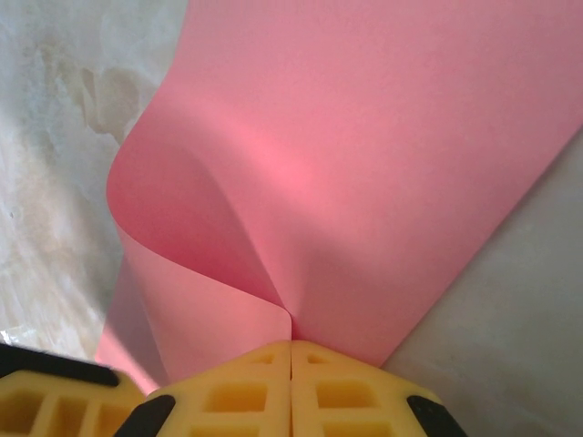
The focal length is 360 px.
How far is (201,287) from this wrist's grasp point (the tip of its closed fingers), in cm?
3.5

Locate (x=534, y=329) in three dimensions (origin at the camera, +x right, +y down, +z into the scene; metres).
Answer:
(0.041, 0.018, 0.060)

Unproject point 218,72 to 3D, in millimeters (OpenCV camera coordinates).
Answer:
(-19, -39, 92)

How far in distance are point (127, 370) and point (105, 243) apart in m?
0.05

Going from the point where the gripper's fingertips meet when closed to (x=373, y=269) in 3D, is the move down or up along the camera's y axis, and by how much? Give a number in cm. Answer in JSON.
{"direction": "up", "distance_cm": 2.5}

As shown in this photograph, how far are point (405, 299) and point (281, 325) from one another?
0.110 feet

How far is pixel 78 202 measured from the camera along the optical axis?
15.1 centimetres

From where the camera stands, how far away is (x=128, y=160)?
121 millimetres

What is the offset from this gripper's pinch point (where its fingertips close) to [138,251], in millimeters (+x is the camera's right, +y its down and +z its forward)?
(-54, -25, 32)

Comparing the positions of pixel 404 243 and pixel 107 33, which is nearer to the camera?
pixel 404 243

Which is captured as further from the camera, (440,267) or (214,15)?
(214,15)

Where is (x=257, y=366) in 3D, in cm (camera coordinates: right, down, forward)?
(-0.7, 3.0, 7.5)

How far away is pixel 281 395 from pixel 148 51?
104 millimetres

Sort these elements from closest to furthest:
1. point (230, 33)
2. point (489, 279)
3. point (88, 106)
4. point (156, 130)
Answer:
point (489, 279), point (230, 33), point (156, 130), point (88, 106)

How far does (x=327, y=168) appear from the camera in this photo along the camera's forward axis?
0.08 metres

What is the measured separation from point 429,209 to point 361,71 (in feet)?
0.10

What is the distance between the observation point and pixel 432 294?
0.07m

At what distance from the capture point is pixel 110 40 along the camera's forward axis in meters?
0.12

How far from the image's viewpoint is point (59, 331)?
0.610 feet

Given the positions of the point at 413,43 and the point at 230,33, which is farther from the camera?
the point at 230,33

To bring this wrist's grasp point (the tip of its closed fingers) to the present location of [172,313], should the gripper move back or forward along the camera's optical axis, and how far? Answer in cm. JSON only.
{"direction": "forward", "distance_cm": 2.6}

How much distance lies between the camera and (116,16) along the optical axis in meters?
0.12

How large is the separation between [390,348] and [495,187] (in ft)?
0.13

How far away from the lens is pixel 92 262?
0.498ft

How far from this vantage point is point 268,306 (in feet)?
0.30

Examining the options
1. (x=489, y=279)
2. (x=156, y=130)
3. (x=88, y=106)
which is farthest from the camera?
(x=88, y=106)

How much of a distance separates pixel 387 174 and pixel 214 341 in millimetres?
73
